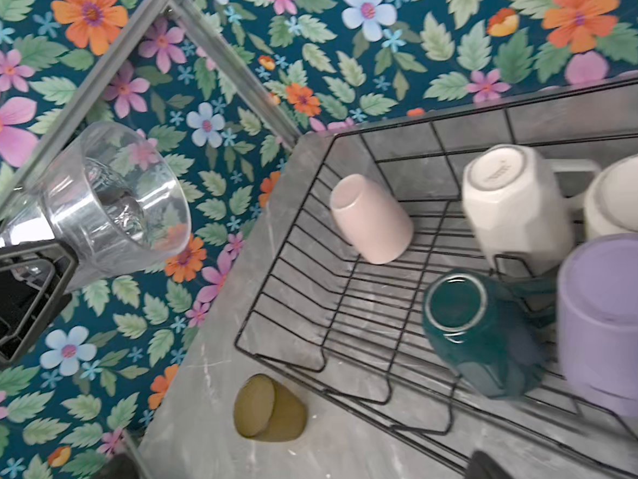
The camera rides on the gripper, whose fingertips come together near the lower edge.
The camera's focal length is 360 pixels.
Question: Where's the lilac tumbler relative to the claw, left or right?
Answer: right

Question: Please find the distance between the pale pink mug and the gripper's fingertips.
Answer: roughly 15.1 inches

Question: What is the projected distance from the fingertips to the lilac tumbler along the approach direction?
Answer: roughly 4.1 inches

